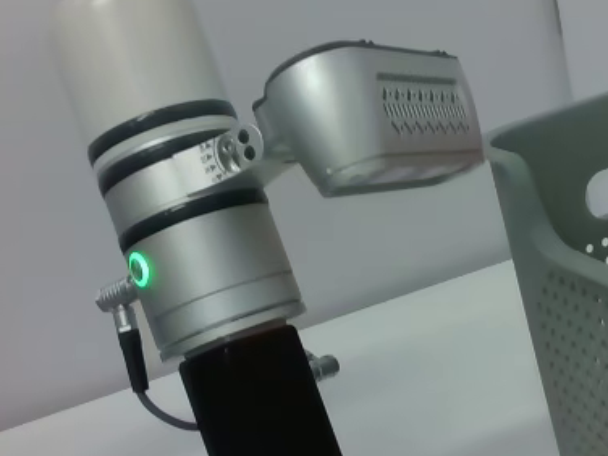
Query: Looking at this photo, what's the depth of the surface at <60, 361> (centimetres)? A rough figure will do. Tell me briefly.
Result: Looking through the camera, the surface at <60, 361> is about 87 centimetres away.
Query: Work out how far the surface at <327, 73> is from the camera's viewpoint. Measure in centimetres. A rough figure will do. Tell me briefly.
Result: The range from the camera to the surface at <327, 73> is 34 centimetres.
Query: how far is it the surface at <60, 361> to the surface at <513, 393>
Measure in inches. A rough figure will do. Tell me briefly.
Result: From the surface at <60, 361> to the surface at <513, 393> it is 16 inches.
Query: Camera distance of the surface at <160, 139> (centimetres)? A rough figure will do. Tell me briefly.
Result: The surface at <160, 139> sits 38 centimetres from the camera.
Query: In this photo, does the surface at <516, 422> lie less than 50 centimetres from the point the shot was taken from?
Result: No.
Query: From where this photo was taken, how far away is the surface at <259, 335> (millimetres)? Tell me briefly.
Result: From where the picture was taken, the surface at <259, 335> is about 381 millimetres away.
